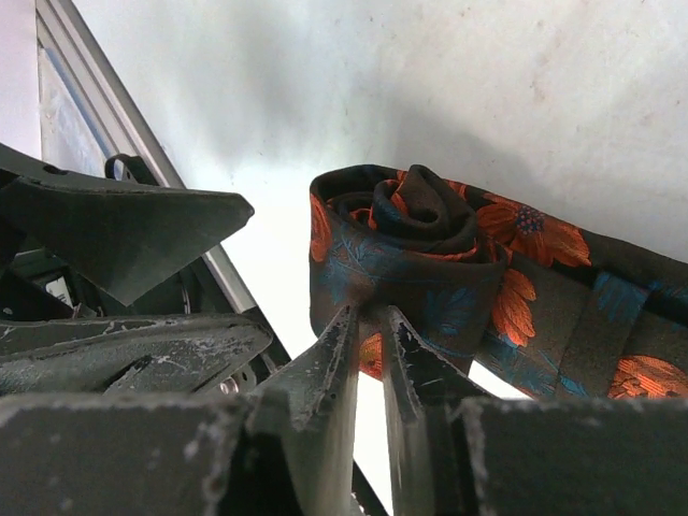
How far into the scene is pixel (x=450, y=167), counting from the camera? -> approximately 16 cm
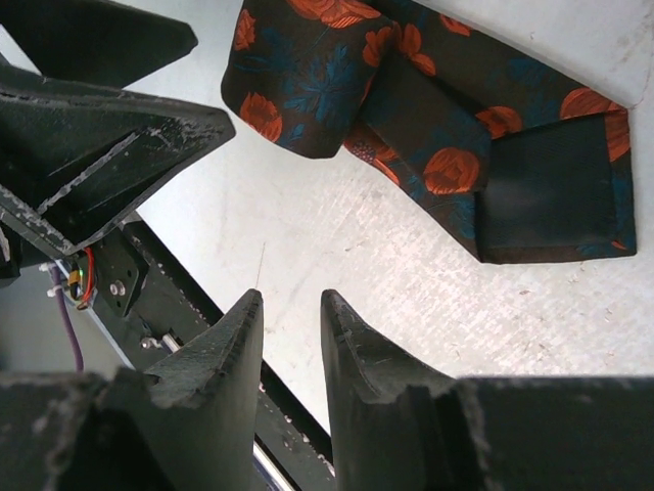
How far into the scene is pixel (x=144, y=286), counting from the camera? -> approximately 36 cm
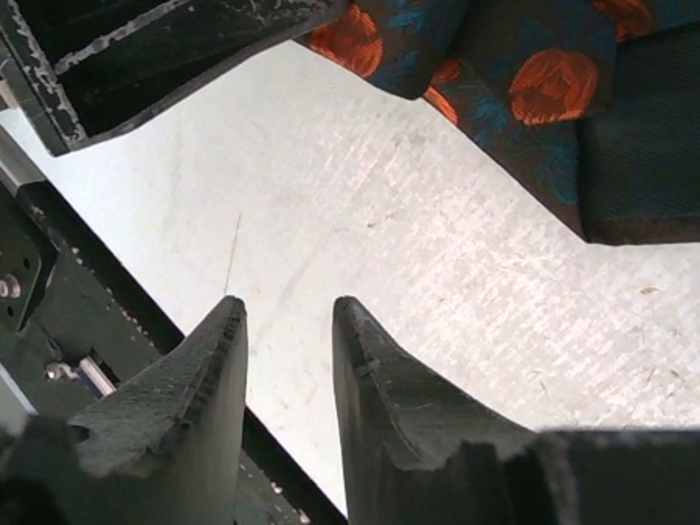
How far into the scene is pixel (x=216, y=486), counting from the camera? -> approximately 10 cm
